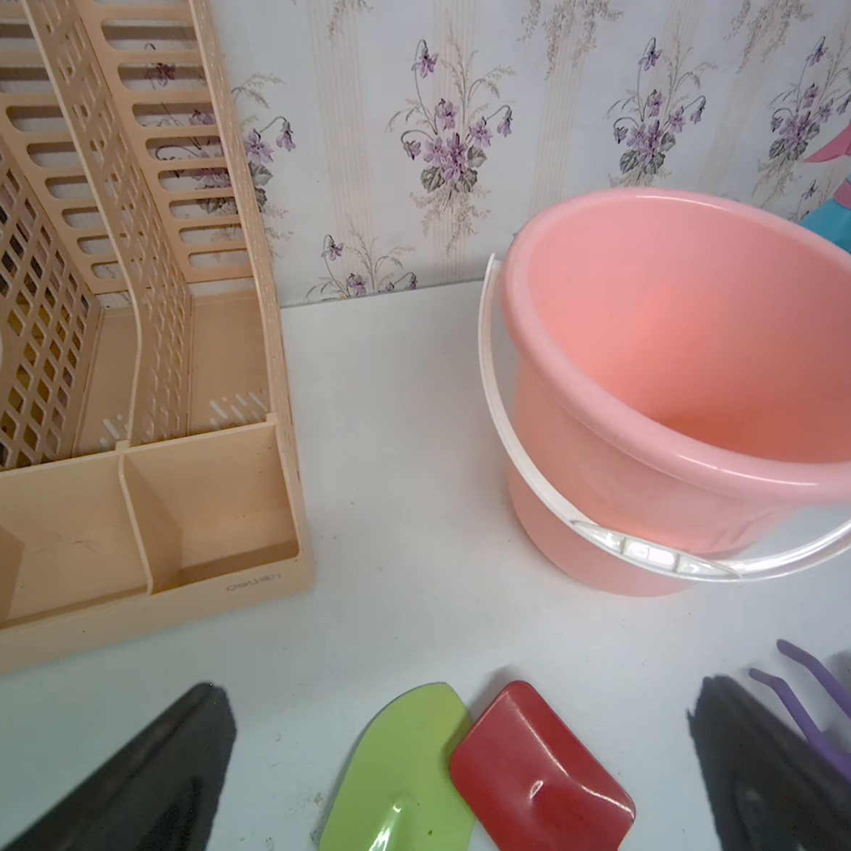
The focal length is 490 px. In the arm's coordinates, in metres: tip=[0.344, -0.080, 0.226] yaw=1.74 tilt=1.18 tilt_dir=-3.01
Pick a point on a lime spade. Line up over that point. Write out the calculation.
Lime spade: pixel (395, 780)
Spot straight below the gripper: (436, 810)
Offset right in the picture ≈ -0.022 m
Offset up in the picture ≈ 0.012 m
Picture right, in the arm's axes = (cos(yaw), sin(yaw)) = (cos(1.74), sin(1.74)) = (-0.168, 0.986)
Picture up, in the arm's axes = (-sin(yaw), cos(yaw)) = (-0.986, -0.168)
Move = offset right · picture right + offset up · picture up = -0.022 · (-0.168, 0.986) + 0.012 · (-0.986, -0.168) = (-0.008, -0.024) m
New position = tip + move = (0.344, -0.080) + (-0.008, -0.024) = (0.336, -0.104) m
Length of the move = √((-0.008)² + (-0.024)²) = 0.025 m
Already lined up (within 0.02 m)? 0.025 ≥ 0.02, so no
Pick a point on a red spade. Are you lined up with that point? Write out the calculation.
Red spade: pixel (537, 780)
Spot straight below the gripper: (436, 810)
Offset right in the picture ≈ 0.054 m
Offset up in the picture ≈ 0.011 m
Picture right, in the arm's axes = (cos(yaw), sin(yaw)) = (cos(1.74), sin(1.74)) = (-0.168, 0.986)
Picture up, in the arm's axes = (-sin(yaw), cos(yaw)) = (-0.986, -0.168)
Move = offset right · picture right + offset up · picture up = 0.054 · (-0.168, 0.986) + 0.011 · (-0.986, -0.168) = (-0.020, 0.051) m
New position = tip + move = (0.344, -0.080) + (-0.020, 0.051) = (0.324, -0.029) m
Length of the move = √((-0.020)² + 0.051²) = 0.055 m
Lined up (within 0.02 m)? 0.055 ≥ 0.02, so no
